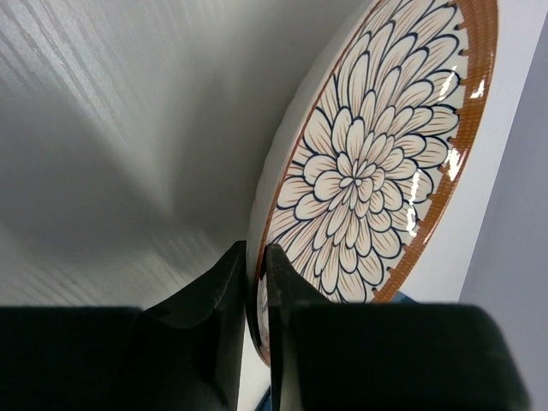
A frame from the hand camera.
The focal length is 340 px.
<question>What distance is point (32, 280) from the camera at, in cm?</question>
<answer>I'd say 10.3 cm.</answer>
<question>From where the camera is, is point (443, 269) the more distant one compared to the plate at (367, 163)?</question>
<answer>yes</answer>
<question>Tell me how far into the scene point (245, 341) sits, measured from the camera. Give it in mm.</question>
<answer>It's about 198 mm away.</answer>
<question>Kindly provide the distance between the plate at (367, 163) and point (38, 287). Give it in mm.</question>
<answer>Roughly 168 mm in a straight line.</answer>
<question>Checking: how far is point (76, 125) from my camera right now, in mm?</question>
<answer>Depth: 95 mm.</answer>
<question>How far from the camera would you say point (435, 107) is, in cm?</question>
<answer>About 20.4 cm.</answer>
